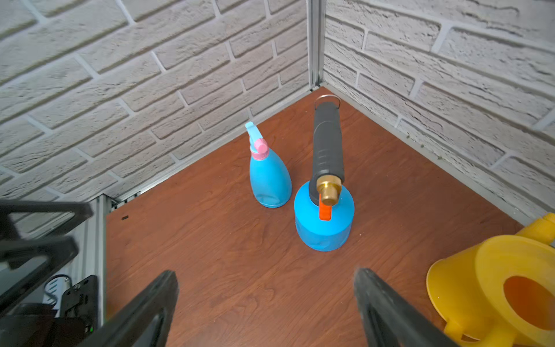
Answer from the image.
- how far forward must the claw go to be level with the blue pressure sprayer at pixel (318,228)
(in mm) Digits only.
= 157
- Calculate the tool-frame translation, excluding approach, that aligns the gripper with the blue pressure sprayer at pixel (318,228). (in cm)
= 7.3 right / 11.0 down
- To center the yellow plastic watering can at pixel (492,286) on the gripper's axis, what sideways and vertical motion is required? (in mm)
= 230 right / 101 down
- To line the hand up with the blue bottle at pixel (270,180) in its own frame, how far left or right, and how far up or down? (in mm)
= 2 right / 86 down
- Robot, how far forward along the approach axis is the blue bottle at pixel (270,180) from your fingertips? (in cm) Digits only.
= 24.9
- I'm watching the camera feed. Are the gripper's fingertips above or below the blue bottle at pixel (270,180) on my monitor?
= below
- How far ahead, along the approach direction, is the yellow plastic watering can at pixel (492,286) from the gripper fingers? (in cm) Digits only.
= 6.9
